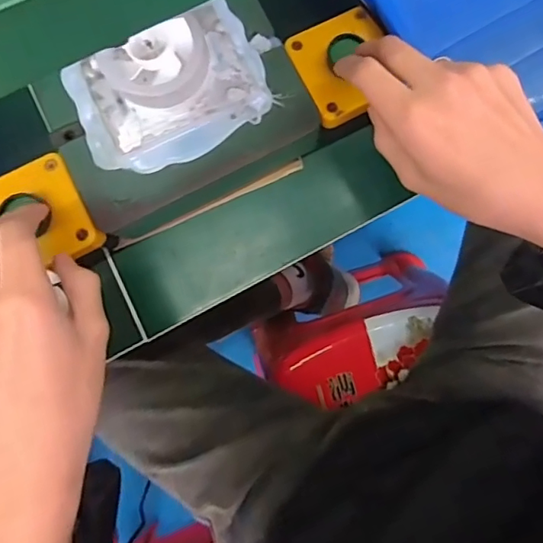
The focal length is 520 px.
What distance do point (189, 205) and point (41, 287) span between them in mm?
133

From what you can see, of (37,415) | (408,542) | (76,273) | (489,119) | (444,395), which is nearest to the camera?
(489,119)

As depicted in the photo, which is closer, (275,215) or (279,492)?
(275,215)

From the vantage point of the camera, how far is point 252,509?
0.547 metres

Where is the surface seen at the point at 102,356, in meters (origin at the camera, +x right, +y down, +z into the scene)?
(-0.091, 0.042, 0.310)

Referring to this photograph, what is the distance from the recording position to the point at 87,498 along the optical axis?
328mm

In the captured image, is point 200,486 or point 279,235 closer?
point 279,235

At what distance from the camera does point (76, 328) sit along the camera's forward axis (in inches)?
11.83

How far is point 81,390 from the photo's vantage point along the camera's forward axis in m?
0.293

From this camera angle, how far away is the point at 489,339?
1.744 feet

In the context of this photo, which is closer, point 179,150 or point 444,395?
point 179,150

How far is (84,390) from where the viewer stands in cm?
29.5

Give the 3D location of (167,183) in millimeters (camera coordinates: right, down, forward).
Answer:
(-68, -60, 342)

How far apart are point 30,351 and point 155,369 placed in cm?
30.5

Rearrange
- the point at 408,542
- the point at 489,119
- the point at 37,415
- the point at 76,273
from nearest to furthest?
the point at 489,119, the point at 37,415, the point at 76,273, the point at 408,542

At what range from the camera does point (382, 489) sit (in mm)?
444

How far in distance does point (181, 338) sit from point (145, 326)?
0.318 meters

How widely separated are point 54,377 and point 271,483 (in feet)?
1.044

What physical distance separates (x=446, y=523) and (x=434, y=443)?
9.6cm

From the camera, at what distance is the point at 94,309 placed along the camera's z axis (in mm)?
316

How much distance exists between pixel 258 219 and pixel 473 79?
19.4 centimetres

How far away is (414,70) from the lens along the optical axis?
26.3 cm

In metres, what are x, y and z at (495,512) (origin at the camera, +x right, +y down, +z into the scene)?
(0.150, 0.154, 0.373)
